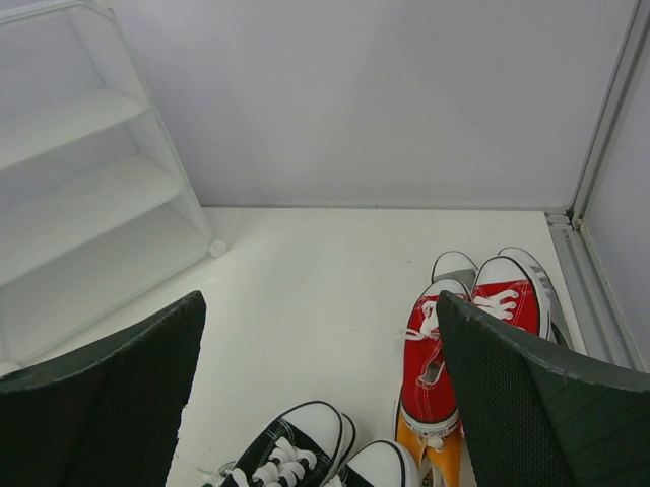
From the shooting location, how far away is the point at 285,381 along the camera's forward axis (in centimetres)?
57.6

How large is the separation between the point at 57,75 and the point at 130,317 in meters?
0.423

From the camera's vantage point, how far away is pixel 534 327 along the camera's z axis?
44.6cm

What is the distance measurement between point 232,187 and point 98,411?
90.0 cm

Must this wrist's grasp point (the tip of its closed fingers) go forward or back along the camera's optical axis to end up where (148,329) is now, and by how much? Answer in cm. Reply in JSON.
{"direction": "back", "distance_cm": 4.5}

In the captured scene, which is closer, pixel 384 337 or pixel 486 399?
pixel 486 399

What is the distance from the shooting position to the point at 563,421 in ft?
0.228

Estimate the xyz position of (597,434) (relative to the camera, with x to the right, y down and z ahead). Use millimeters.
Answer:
(43, 30, 61)

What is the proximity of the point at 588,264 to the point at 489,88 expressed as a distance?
1.175ft

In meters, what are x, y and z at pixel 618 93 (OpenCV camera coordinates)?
(0.478, -0.245, 0.636)

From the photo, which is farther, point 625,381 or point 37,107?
point 37,107

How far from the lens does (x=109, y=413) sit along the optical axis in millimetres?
82

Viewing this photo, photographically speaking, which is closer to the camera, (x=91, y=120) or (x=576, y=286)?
(x=91, y=120)

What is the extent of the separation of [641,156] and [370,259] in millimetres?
447

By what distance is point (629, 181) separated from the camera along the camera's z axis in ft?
2.035

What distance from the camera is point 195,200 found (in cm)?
74.0

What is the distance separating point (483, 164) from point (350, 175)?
0.879ft

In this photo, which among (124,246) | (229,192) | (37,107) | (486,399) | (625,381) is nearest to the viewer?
(625,381)

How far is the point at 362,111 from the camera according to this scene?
2.493 ft

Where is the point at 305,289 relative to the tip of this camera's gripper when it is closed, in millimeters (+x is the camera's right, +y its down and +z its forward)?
(-30, 59, 559)

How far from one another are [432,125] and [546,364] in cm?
73.5

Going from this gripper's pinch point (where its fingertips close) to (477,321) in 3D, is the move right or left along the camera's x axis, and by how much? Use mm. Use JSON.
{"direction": "right", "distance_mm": 44}

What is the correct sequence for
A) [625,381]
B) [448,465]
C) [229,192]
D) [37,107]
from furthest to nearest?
[229,192], [37,107], [448,465], [625,381]

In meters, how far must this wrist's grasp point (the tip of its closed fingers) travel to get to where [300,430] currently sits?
0.332

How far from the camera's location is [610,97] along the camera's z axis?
647 mm

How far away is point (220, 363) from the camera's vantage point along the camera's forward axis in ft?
2.018

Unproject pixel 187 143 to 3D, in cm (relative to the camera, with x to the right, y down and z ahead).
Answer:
(-30.6, -22.8, 89.1)
